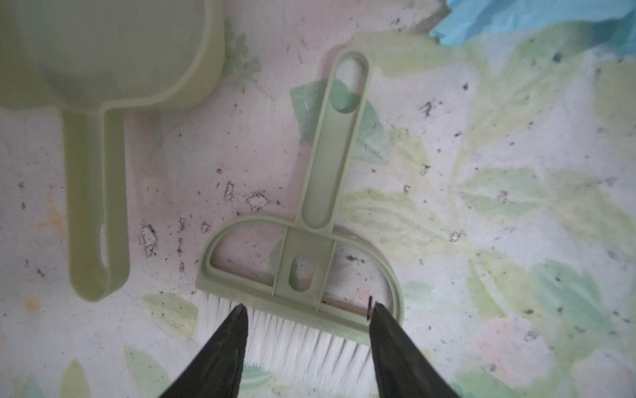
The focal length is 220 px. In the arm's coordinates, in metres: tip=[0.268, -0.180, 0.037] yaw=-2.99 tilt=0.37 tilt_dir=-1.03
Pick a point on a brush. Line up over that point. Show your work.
Brush: pixel (330, 155)
Where the gripper would land: (314, 289)
Gap right in the image ≈ 0.008 m
Gap up in the image ≈ 0.066 m
Image right, in the arm's axes = (cos(yaw), sin(yaw)) = (cos(-2.99), sin(-2.99)) = (-0.989, -0.151)
Image up, in the arm's axes = (-sin(yaw), cos(yaw)) = (0.151, -0.989)
Move = gap right · image right + gap up · image up = 0.008 · (-0.989, -0.151) + 0.066 · (0.151, -0.989) = (0.002, -0.066) m
New position = tip + move = (0.268, -0.180) + (0.002, -0.066) = (0.270, -0.246) m
Distance to move = √(0.002² + (-0.066)²) = 0.066 m
Lined up to begin with (within 0.02 m)? 0.066 ≥ 0.02, so no
